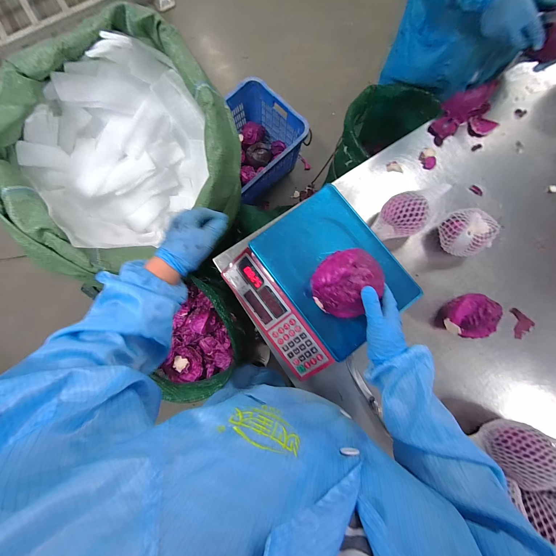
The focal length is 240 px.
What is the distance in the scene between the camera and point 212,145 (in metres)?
0.515

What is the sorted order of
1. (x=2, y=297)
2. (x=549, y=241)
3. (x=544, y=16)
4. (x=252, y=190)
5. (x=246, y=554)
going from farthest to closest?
(x=2, y=297)
(x=252, y=190)
(x=549, y=241)
(x=544, y=16)
(x=246, y=554)

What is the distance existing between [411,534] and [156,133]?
32.82 inches

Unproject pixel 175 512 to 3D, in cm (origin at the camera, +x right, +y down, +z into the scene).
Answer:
(-6.6, 15.1, 15.8)

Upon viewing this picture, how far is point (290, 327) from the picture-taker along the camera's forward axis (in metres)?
0.516

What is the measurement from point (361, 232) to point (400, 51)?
0.686 meters

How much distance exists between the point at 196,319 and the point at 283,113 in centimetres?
111.7

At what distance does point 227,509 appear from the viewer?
0.557 feet

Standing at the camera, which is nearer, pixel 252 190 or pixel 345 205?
pixel 345 205

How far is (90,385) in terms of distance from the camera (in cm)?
25.8

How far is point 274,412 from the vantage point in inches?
10.30

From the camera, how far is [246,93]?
125.6 cm

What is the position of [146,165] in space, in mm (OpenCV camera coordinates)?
(-351, -301, 653)

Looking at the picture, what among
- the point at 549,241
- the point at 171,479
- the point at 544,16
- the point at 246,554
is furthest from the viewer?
the point at 549,241

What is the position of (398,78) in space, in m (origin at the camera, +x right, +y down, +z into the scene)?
(0.387, -0.641, 0.784)

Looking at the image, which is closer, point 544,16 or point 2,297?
point 544,16

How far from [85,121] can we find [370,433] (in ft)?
3.132

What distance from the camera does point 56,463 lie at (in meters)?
0.187

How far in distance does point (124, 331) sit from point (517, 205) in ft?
2.982

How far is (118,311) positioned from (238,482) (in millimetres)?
253

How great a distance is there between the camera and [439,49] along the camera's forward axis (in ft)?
2.188

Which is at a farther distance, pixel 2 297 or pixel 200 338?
pixel 2 297

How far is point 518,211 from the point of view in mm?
630
